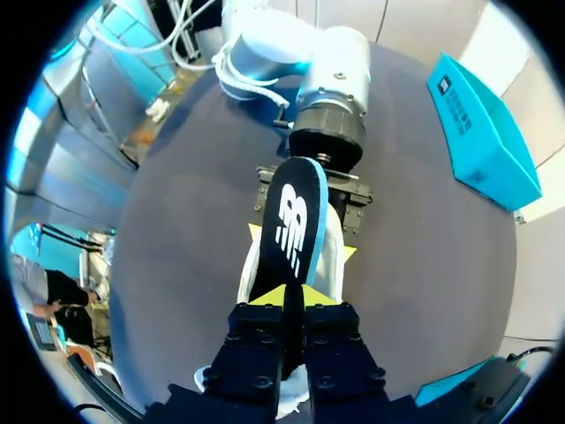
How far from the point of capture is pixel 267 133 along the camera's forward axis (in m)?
0.29

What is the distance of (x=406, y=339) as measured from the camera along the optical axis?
7.80 inches

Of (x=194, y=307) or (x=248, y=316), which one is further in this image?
(x=194, y=307)

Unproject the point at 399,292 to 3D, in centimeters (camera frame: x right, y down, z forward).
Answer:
(15.0, 10.8, 21.9)

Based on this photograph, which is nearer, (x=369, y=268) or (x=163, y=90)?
(x=369, y=268)

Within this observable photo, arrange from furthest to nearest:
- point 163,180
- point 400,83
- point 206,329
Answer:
point 400,83, point 163,180, point 206,329

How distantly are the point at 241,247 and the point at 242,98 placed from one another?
25.6 centimetres

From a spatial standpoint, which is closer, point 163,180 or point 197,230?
point 197,230

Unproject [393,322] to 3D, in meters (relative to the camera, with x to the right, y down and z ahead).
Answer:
(0.142, 0.151, 0.208)

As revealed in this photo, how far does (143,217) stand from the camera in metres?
0.26

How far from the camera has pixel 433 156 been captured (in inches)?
10.91

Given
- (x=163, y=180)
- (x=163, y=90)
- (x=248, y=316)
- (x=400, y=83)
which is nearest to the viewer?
(x=248, y=316)

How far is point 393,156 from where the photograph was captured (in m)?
0.28

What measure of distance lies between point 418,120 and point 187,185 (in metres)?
0.48

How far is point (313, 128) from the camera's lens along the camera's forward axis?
13.3cm

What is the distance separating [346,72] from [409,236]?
24.3 centimetres

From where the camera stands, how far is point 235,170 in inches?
10.67

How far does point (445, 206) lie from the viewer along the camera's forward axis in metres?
0.25

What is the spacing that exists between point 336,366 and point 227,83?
1.123 feet

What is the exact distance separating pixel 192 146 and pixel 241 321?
1.053ft

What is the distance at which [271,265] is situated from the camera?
134mm

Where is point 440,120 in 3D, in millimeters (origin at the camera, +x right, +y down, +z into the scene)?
(360, -238, 303)

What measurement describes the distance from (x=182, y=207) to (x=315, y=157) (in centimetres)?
22.4
